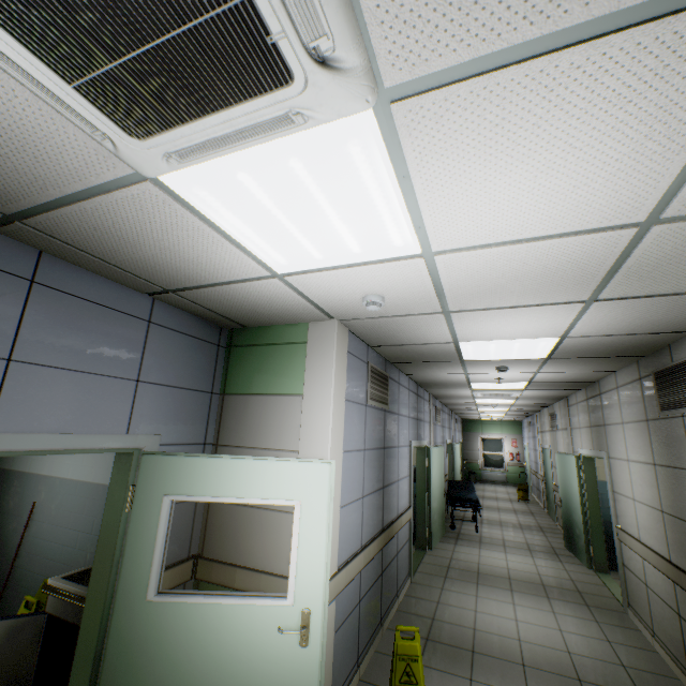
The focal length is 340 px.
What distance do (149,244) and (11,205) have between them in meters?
0.60

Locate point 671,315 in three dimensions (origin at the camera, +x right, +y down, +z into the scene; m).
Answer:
(2.55, -0.21, 2.67)

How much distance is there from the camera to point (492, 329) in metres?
3.23

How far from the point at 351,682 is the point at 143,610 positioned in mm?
2047

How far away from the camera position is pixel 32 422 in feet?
6.75

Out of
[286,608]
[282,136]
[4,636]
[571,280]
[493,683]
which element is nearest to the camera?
[282,136]

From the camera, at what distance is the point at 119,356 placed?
2.57 m

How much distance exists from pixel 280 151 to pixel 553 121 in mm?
926

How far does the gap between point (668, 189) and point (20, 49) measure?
222 centimetres

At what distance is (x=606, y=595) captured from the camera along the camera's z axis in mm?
5398

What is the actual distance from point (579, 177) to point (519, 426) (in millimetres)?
19481

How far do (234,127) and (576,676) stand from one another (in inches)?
215

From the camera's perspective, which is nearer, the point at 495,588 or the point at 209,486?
the point at 209,486

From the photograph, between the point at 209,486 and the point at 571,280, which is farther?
the point at 209,486

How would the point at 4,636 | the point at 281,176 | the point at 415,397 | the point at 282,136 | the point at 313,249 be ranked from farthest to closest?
the point at 415,397
the point at 4,636
the point at 313,249
the point at 281,176
the point at 282,136

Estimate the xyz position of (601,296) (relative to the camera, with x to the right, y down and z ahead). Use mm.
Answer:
(1798, -324, 2383)

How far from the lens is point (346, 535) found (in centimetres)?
323

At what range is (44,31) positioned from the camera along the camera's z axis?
2.84 ft

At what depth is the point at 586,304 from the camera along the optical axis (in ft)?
8.45

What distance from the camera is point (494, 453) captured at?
18.4m

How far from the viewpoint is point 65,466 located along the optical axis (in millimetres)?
4035

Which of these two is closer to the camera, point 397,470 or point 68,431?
point 68,431

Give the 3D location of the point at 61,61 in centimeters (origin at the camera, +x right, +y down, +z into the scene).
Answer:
(-77, -77, 94)
